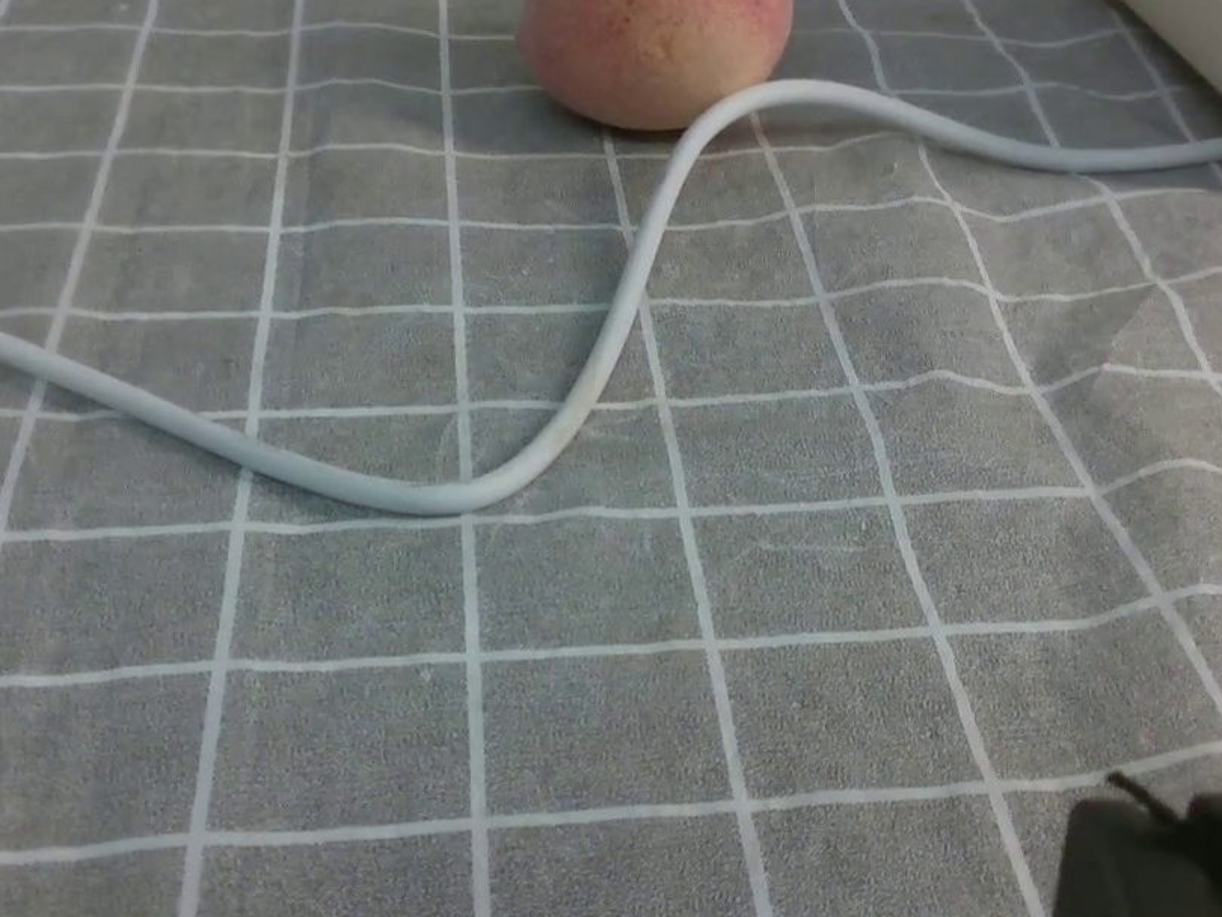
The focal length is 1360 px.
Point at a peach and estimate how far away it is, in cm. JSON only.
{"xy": [637, 56], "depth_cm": 38.4}
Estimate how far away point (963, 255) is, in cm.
38.2
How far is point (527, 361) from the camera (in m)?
0.330
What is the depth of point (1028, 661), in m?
0.283
